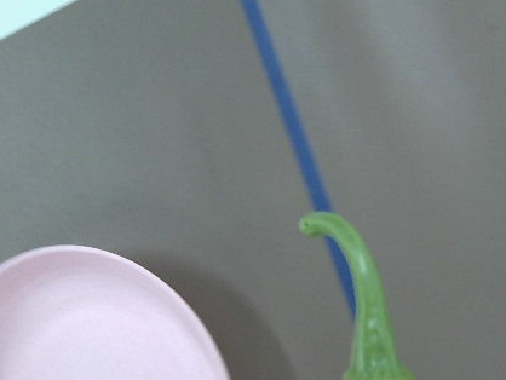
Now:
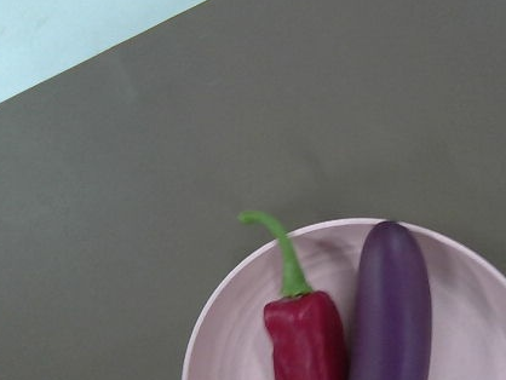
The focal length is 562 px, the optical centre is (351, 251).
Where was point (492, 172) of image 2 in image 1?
[235, 259]
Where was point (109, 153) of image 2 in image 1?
out of view
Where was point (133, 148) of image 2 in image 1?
out of view
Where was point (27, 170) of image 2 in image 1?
out of view
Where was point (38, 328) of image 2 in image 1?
out of view
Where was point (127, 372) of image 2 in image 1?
out of view
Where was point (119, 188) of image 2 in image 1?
out of view
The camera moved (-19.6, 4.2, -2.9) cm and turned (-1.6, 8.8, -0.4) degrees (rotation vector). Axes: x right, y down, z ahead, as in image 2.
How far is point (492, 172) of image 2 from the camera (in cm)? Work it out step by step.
In image 1: (235, 259)
Lens distortion: small
With the camera's turn undone = (235, 259) rotated by (1.6, -8.8, 0.4) degrees = (141, 242)
Shift in x = 141 - 492 = -351 px
Pixels from centre = 141 - 351 = -210 px
Depth = (focal length × move right - pixels from centre × move ahead) / shift = (562 × (-19.6) - (-210) × (-2.9)) / (-351) = (-11015.2 - 609) / (-351) = -11624.2 / (-351) = 33.1 cm
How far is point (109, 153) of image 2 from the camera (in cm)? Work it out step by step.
In image 1: out of view, so can't triangulate
Estimated depth ≈ 36.3 cm
